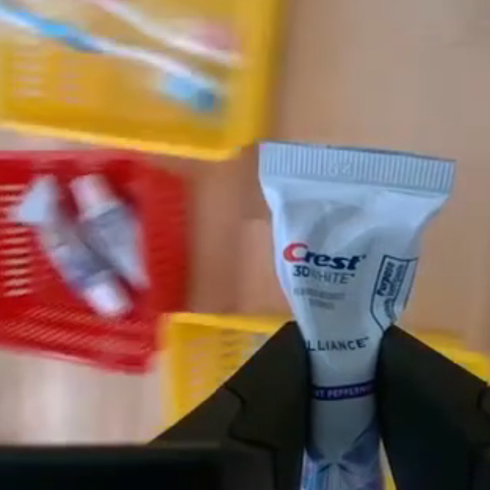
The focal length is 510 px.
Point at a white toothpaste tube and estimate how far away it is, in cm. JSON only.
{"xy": [83, 273], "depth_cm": 30.4}
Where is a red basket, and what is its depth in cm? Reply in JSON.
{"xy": [11, 306], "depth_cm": 33.8}
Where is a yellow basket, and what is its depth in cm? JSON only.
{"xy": [208, 342], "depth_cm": 26.9}
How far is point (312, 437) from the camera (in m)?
0.093
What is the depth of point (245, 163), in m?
0.283
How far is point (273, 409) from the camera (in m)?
0.069
